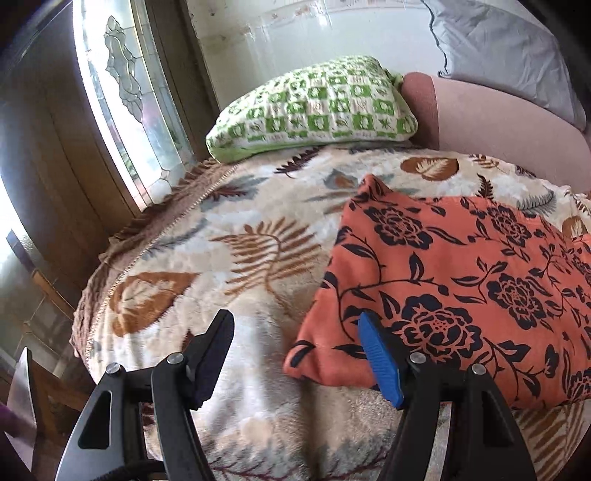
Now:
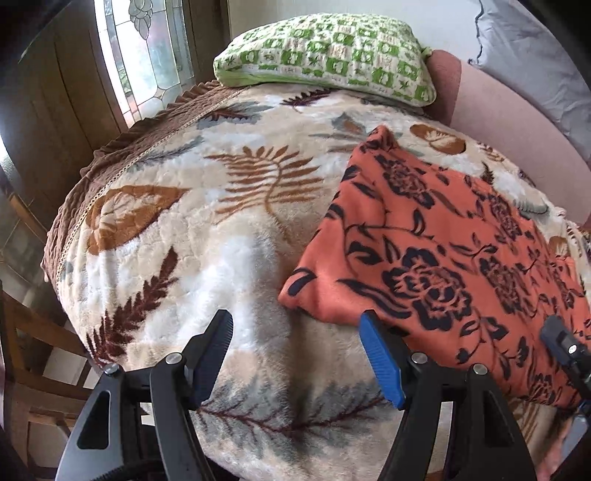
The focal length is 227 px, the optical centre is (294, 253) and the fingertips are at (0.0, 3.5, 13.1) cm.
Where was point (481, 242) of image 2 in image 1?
[488, 264]
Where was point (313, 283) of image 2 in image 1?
[312, 353]
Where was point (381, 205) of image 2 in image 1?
[375, 261]
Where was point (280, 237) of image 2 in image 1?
[281, 313]
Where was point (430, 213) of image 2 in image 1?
[428, 253]
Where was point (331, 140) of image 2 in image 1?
[325, 201]
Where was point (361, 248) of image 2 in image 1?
[357, 311]
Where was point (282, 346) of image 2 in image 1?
[293, 411]
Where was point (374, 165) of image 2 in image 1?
[365, 220]
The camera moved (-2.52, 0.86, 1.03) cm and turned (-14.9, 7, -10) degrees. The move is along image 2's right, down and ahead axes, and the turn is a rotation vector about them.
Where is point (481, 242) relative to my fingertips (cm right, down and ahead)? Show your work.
Match in image 1: (488, 264)
Lens distortion: too large to triangulate
Estimated depth ≈ 17.5 cm
Right of the camera ≈ 19.4 cm
Down from the camera ≈ -1.2 cm
Offset = (right, down, depth) - fingertips = (19.4, -1.2, 17.5) - (0.0, 3.5, 13.1) = (19.4, -4.7, 4.4) cm
Would closing now pinch that exact spot? no
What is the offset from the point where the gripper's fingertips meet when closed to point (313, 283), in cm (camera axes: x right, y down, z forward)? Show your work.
Match in image 1: (312, 353)
Lens distortion: small
Without the rotation = (312, 353) rotated by (14.9, -7, 10) degrees = (272, 288)
Disparity in x = 272 - 313 = -41 px
Pixels from centre = 272 - 294 = -22 px
Depth = (focal length × move right - pixels from centre × move ahead) / disparity = (227 × (-2.52) - (-22) × 1.03) / (-41) = (-572.04 - (-22.66)) / (-41) = -549.38 / (-41) = 13.4 cm
Right of the camera = (x - centre x) × depth / focal length = (313 - 294) × 13.4 / 227 = 1.1 cm
Down from the camera = (y - centre y) × depth / focal length = (283 - 253) × 13.4 / 227 = 1.8 cm
Offset = (right, down, depth) - fingertips = (1.1, 1.8, 13.4) - (0.0, 3.5, 13.1) = (1.1, -1.7, 0.3) cm
Would closing now pinch that exact spot? maybe
